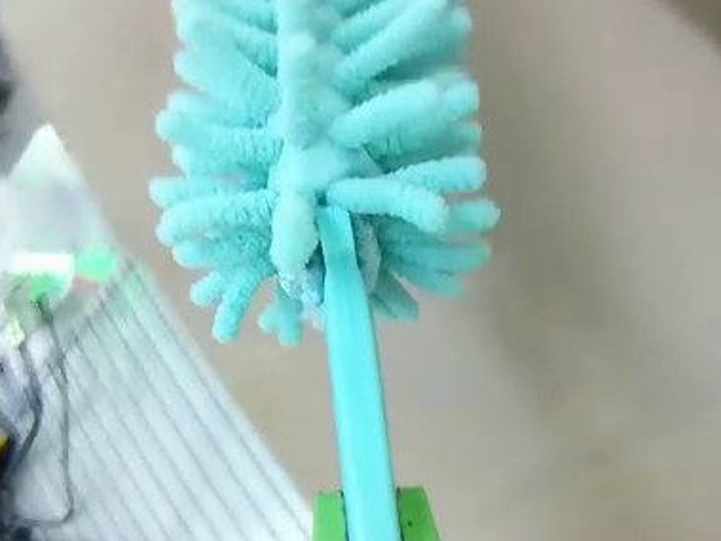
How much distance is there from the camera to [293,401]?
0.43 meters

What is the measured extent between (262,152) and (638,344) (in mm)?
272

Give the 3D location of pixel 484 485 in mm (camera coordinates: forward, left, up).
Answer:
(396, -75, -127)

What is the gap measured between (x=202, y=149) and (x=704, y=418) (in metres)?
0.30

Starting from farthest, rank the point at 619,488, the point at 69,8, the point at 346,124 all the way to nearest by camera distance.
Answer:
1. the point at 69,8
2. the point at 619,488
3. the point at 346,124

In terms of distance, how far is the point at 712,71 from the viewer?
346 millimetres

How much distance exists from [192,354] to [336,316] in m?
0.48

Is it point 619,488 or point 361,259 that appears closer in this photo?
point 361,259

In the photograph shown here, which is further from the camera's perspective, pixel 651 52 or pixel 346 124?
pixel 651 52

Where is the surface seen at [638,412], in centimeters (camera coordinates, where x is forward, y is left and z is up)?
(35.0, -15.2, -7.5)

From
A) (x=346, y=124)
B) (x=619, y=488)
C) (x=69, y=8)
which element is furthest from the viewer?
(x=69, y=8)

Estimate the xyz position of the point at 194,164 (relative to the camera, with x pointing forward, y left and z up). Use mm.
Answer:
(161, 39, 26)

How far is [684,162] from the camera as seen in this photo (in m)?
0.35

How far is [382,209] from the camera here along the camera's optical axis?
0.15m

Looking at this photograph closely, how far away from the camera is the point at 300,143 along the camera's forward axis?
0.15 meters

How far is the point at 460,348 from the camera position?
0.42 metres

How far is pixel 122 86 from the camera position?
524mm

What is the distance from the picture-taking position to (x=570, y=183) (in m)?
0.39

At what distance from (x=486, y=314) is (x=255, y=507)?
273 millimetres

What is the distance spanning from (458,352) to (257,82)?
28.8 centimetres

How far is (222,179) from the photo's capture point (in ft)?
0.53

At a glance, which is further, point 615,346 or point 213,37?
point 615,346
